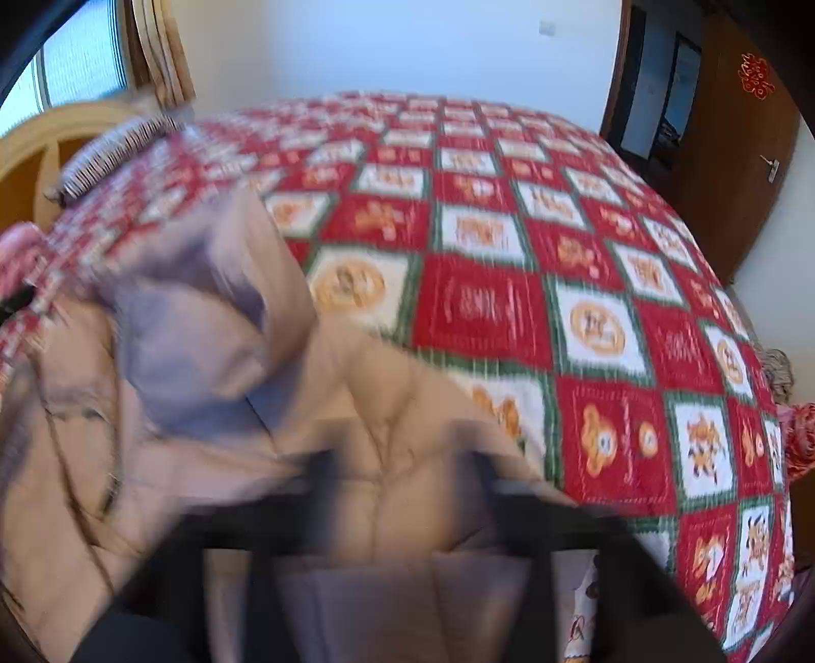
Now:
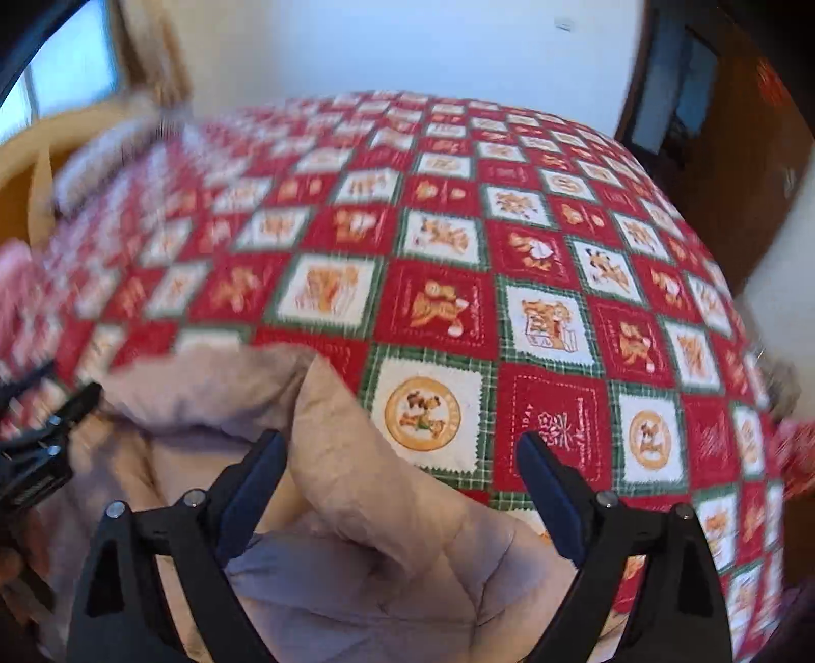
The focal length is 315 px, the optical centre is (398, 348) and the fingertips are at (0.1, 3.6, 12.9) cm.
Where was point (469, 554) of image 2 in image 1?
[369, 384]
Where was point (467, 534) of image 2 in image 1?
[368, 357]
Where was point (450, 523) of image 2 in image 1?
[351, 349]
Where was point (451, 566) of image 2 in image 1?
[354, 406]
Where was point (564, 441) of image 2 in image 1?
[491, 312]
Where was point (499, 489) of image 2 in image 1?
[417, 343]
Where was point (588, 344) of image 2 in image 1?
[522, 247]
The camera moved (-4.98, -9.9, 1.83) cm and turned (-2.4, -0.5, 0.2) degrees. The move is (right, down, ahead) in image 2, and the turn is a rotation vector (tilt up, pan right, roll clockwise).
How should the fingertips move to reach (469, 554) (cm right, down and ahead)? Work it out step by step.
Same point in image 1: (369, 384)
Lens distortion: too large to triangulate
Depth ≈ 13.6 cm
Right of the camera ≈ 3.7 cm
Down from the camera ≈ 10.8 cm
Offset = (right, down, depth) - fingertips = (3.7, 10.8, 13.6) - (0.1, 3.6, 12.9) = (3.6, 7.2, 0.7) cm
If I closed now, would that point be between the fingertips? no
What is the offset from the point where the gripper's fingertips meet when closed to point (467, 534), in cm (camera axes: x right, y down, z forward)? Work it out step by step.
Same point in image 1: (368, 357)
Lens distortion: too large to triangulate
Depth ≈ 14.1 cm
Right of the camera ≈ 3.7 cm
Down from the camera ≈ 9.7 cm
Offset = (right, down, depth) - fingertips = (3.7, 9.7, 14.1) - (0.1, 3.6, 12.9) = (3.6, 6.1, 1.2) cm
If I closed now, would that point be between the fingertips? no
